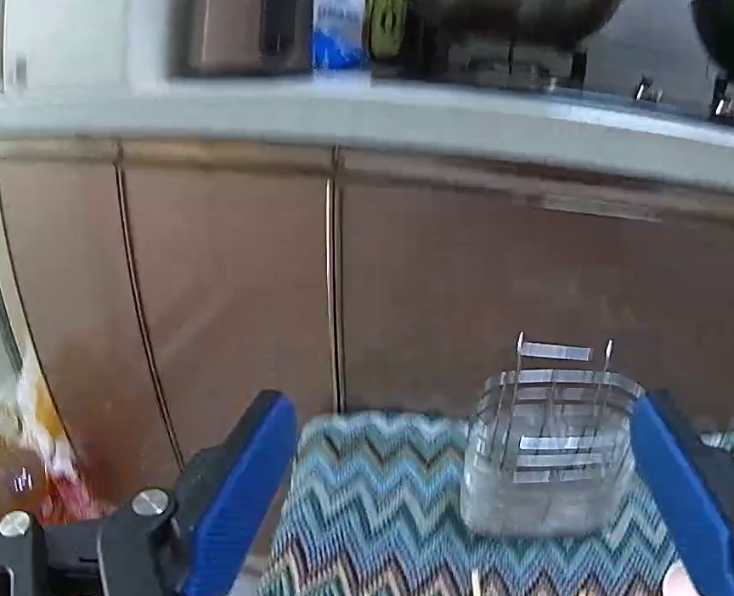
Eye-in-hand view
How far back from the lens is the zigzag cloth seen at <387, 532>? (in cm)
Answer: That's 43.4 centimeters.
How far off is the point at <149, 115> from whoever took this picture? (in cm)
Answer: About 48.3 centimeters from the camera.
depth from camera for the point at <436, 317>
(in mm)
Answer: Estimated at 513 millimeters.
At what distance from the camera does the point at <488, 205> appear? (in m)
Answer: Roughly 0.446 meters from the viewpoint.
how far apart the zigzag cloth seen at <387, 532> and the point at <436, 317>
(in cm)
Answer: About 21.3 centimeters, straight-line.
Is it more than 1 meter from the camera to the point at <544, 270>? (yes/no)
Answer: no
